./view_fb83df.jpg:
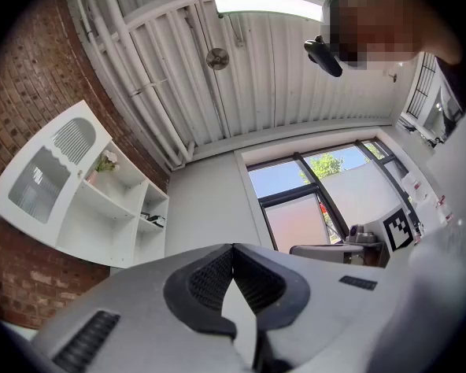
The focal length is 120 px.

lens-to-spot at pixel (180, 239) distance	1.24 meters
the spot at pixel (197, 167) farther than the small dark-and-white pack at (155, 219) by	1.01 meters
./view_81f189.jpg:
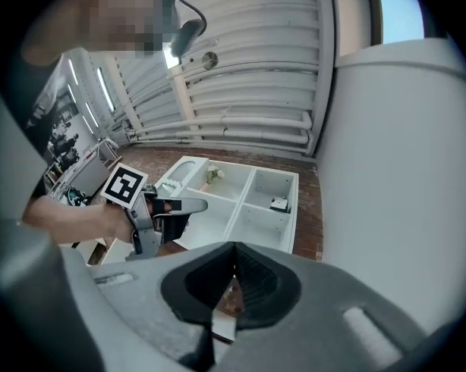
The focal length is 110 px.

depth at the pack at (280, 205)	0.59 meters
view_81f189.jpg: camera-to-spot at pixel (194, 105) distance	1.73 meters
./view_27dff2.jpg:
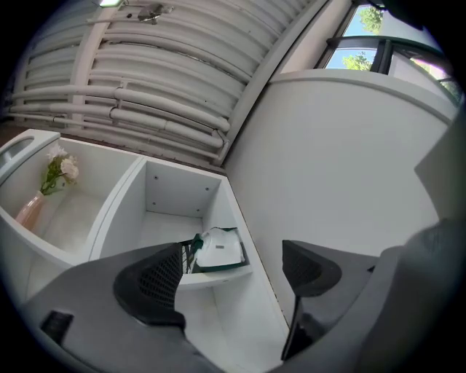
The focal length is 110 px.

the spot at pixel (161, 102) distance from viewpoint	0.65 meters
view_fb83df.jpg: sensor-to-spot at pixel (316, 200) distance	1.63 meters
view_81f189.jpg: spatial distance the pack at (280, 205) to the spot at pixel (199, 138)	1.74 meters
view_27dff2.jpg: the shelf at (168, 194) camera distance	0.42 meters
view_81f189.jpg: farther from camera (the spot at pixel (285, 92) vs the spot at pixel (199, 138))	the spot at pixel (199, 138)
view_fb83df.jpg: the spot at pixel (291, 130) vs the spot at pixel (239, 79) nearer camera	the spot at pixel (239, 79)
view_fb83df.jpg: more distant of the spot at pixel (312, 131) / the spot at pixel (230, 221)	the spot at pixel (312, 131)
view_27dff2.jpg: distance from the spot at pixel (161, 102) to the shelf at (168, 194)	0.80 meters
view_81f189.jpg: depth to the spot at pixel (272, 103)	1.31 meters
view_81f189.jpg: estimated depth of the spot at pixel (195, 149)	1.92 meters
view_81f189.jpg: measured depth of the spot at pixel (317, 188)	1.06 meters
